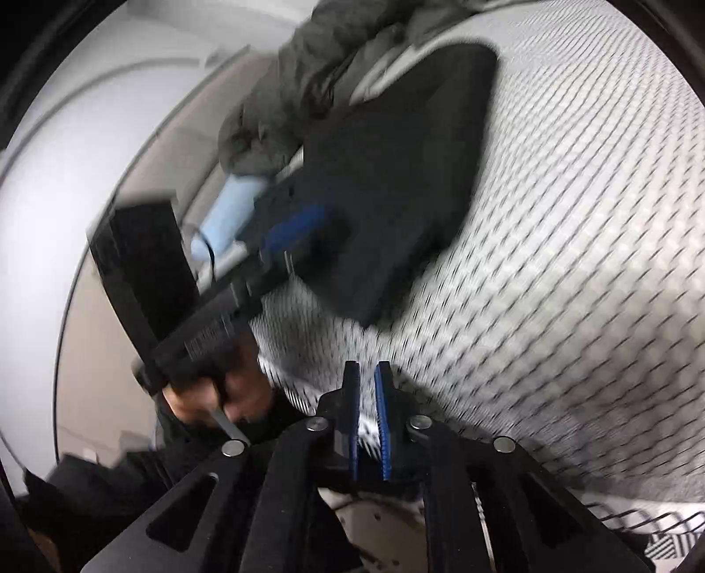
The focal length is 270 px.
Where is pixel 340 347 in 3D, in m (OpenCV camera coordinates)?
(-0.016, 0.034, 0.198)

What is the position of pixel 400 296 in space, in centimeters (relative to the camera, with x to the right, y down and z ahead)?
(2.4, -0.4, 17.1)

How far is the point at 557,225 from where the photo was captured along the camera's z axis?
10.6 centimetres

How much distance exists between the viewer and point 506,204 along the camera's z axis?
5.19 inches

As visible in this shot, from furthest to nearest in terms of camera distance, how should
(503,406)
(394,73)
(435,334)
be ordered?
(394,73) → (435,334) → (503,406)

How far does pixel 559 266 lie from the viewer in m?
0.101

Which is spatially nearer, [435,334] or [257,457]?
[257,457]

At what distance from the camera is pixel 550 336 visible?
0.096 meters

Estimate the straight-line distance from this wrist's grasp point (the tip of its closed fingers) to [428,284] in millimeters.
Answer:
67

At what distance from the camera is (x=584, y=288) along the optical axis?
89 mm

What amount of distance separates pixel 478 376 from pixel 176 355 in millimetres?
167

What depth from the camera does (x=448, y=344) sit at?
135 millimetres

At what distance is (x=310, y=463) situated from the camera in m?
0.064

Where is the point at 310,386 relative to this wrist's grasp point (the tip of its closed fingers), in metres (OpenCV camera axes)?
(-0.043, 0.032, 0.081)

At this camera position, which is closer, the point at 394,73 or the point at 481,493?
the point at 481,493

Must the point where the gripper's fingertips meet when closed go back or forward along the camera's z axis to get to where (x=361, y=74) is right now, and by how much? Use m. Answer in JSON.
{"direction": "forward", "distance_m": 0.418}

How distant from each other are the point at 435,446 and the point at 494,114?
0.221 metres

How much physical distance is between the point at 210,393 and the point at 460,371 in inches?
5.96

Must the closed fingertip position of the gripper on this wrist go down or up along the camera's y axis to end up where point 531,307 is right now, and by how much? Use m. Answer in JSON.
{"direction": "up", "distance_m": 0.034}

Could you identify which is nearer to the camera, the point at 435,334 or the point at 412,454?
the point at 412,454

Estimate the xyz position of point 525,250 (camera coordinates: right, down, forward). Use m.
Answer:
(0.082, -0.026, 0.117)

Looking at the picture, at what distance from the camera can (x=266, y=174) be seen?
866 mm

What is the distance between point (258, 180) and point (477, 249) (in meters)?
1.015

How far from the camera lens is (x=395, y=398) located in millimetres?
98

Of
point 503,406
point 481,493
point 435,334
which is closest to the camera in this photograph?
point 481,493

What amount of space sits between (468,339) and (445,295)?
30 millimetres

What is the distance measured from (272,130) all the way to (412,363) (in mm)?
869
